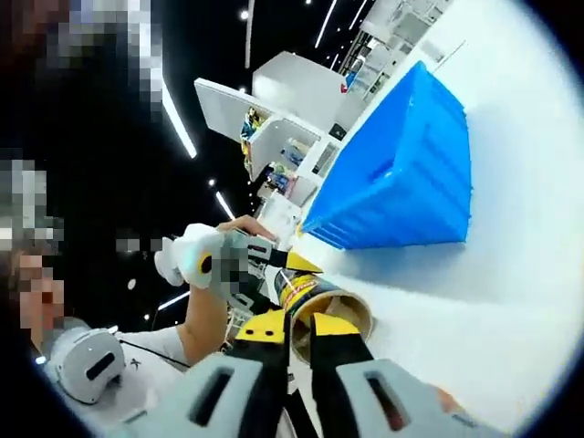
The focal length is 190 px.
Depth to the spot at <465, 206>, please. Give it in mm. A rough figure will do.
94 mm from the camera.

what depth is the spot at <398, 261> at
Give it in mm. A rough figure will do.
Close to 157 mm.

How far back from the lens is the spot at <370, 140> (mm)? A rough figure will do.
261 mm from the camera.

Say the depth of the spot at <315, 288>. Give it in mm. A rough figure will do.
Around 148 mm.

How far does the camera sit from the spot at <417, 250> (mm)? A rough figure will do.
About 139 mm from the camera.

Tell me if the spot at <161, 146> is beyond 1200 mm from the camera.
yes

